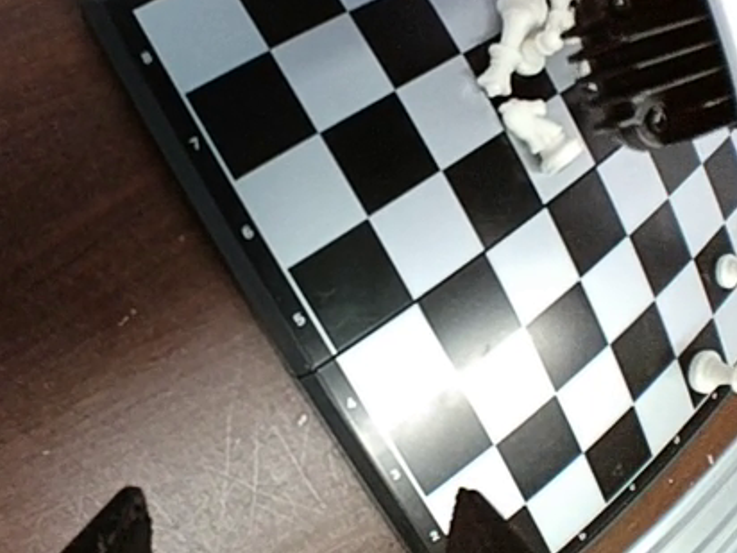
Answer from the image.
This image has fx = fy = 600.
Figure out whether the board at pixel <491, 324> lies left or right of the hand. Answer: right
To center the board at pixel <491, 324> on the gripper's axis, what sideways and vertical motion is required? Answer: 67 mm right, 34 mm down
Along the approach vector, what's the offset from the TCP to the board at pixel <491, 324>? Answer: 105 mm
